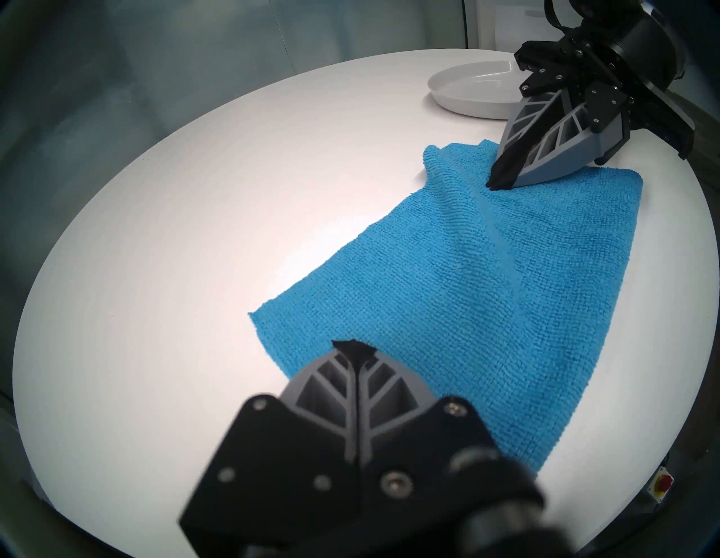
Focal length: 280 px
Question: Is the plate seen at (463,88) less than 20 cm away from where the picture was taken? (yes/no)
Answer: no

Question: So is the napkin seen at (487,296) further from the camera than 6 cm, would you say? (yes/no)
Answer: yes

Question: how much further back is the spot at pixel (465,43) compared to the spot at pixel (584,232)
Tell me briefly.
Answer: Estimated 133.8 cm.

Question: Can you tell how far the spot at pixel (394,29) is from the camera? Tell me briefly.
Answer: Somewhere near 104.6 cm.

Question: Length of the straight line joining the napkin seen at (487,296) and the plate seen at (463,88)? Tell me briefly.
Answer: Just about 32.4 cm.

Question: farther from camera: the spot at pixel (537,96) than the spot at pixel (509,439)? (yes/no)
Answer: yes

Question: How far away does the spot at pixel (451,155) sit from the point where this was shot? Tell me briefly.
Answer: Somewhere near 21.1 cm.

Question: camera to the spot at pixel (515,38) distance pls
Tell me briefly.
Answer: 121.1 cm or so.

